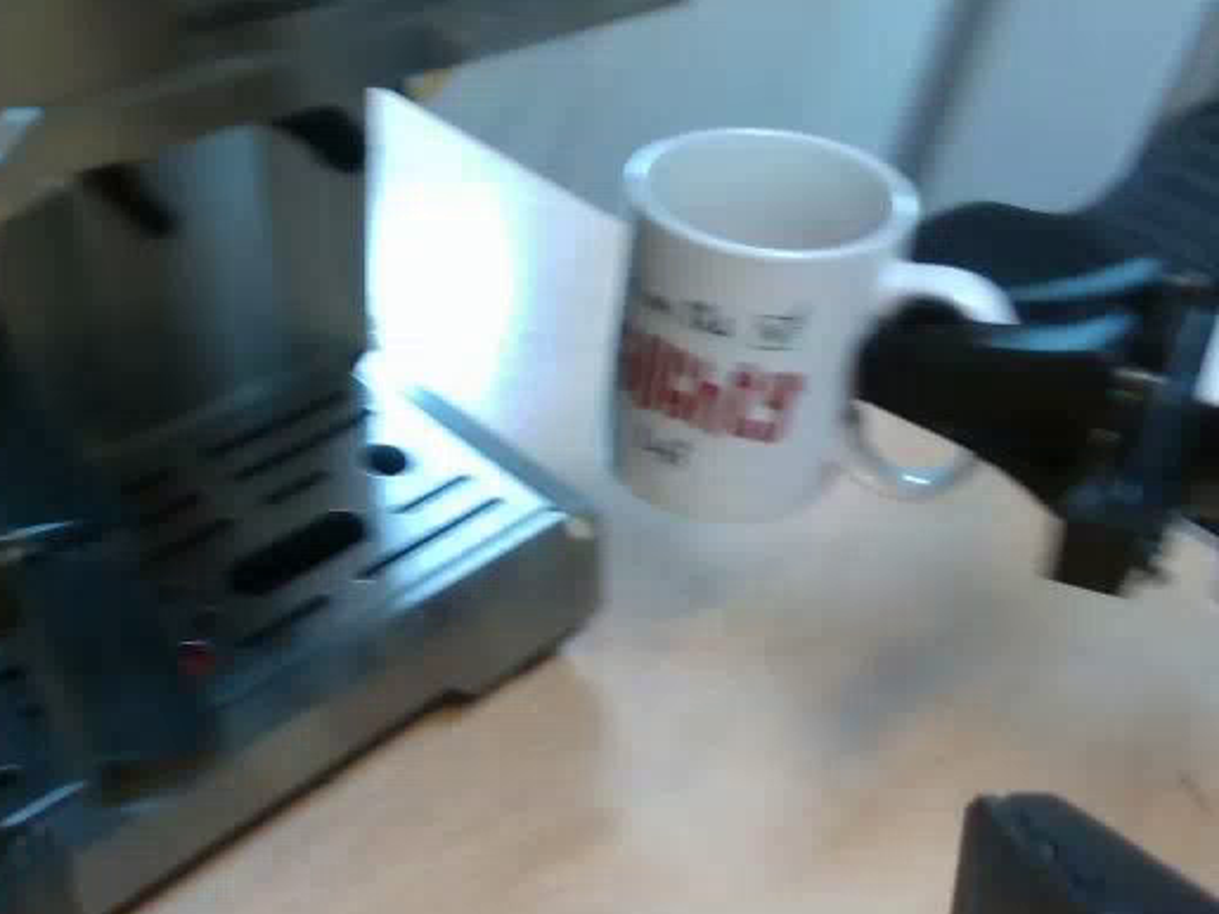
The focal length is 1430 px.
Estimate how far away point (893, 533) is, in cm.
60.6
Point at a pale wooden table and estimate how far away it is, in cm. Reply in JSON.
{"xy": [699, 799], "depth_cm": 47.9}
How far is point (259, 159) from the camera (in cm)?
45.0
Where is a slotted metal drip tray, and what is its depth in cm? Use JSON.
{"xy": [417, 526], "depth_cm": 47.2}
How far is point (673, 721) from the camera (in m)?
0.504
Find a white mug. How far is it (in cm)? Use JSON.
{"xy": [746, 313], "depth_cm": 39.4}
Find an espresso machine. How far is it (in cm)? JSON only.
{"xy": [178, 346], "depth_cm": 47.2}
